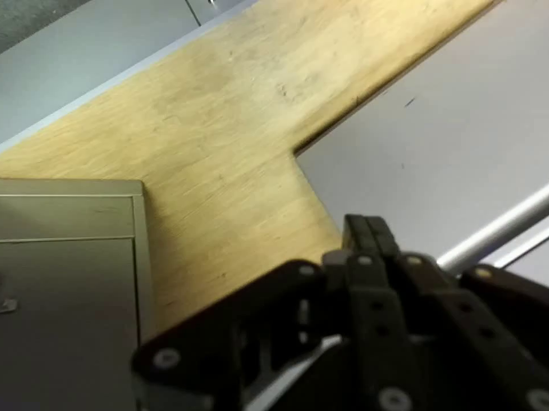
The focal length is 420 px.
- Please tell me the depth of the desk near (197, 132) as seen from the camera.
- 561 mm
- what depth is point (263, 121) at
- 584 mm
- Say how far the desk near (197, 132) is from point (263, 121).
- 92 mm
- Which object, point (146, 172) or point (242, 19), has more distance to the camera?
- point (146, 172)
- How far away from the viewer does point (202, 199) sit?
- 629 mm
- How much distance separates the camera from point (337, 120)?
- 626 mm
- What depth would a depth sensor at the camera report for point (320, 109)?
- 607 mm
